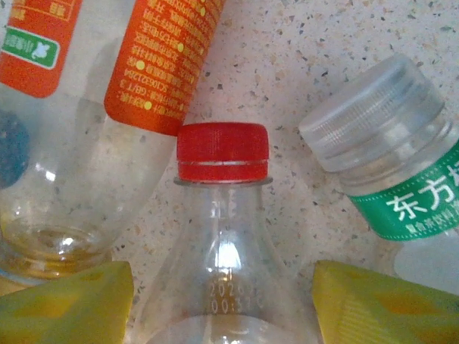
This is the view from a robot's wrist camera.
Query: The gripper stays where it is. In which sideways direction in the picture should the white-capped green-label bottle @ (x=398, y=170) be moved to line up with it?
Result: Left.
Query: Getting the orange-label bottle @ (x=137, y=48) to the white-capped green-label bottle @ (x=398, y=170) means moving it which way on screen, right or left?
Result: Right.
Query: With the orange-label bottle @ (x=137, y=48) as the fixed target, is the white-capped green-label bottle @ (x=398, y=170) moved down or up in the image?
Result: Up.
